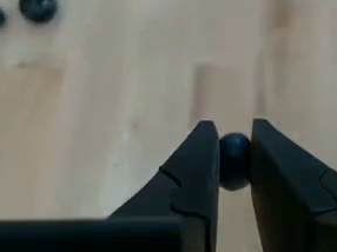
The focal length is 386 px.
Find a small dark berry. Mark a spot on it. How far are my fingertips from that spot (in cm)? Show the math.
Where the fingertips would meet: at (241, 141), depth ≈ 10.9 cm
Small dark berry: at (233, 147), depth ≈ 10.6 cm
Ahead = object depth - fingertip depth = 10.6 - 10.9 = -0.3 cm
Right of the fingertips ≈ -0.2 cm
Down from the fingertips ≈ 0.1 cm
Total distance = sqrt(ahead^2 + right^2 + down^2) = sqrt((-0.3)^2 + (-0.2)^2 + 0.1^2) = 0.4 cm
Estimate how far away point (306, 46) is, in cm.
27.3
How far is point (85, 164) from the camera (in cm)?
23.9
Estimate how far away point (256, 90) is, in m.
0.261
